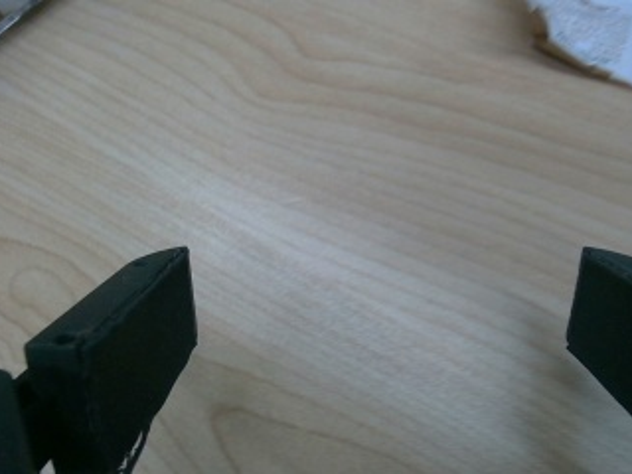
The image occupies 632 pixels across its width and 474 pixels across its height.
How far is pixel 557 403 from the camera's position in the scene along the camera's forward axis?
0.101m

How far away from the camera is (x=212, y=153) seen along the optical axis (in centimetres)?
15.0

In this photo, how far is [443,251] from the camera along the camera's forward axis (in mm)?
122

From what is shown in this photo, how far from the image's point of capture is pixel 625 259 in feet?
0.255

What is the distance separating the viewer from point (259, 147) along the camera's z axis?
0.487ft

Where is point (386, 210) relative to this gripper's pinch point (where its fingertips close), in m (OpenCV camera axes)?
(0.005, -0.015, 0.019)

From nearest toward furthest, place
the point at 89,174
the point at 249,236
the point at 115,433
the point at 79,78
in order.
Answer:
1. the point at 115,433
2. the point at 249,236
3. the point at 89,174
4. the point at 79,78

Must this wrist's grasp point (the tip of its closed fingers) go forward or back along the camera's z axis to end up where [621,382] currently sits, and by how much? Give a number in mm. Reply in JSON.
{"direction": "back", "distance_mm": 38}

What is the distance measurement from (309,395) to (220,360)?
0.086 feet

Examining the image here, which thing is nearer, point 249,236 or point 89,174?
point 249,236

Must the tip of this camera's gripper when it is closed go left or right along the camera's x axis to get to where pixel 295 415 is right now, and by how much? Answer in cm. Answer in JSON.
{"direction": "left", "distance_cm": 2.2}

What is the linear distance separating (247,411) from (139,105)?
12.0cm

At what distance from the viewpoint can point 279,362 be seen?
0.378 feet

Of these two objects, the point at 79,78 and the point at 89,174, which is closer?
the point at 89,174

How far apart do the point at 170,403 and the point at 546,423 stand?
95 millimetres

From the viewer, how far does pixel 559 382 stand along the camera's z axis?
10.3cm

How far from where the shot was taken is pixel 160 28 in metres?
0.186

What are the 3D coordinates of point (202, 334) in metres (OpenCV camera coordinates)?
(-0.031, 0.027, 0.122)

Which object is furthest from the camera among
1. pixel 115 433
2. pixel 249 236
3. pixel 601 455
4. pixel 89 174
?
pixel 89 174

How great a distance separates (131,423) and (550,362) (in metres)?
0.095

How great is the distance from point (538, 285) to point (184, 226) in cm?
10.7

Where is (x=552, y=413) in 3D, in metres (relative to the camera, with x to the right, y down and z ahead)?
(0.057, 0.043, 0.100)

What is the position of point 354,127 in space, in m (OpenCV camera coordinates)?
(0.013, -0.038, 0.147)

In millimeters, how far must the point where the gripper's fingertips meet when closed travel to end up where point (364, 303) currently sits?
14

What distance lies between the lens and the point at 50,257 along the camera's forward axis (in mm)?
141

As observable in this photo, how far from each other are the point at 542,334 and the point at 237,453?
0.083 metres

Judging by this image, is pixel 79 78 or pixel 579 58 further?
pixel 79 78
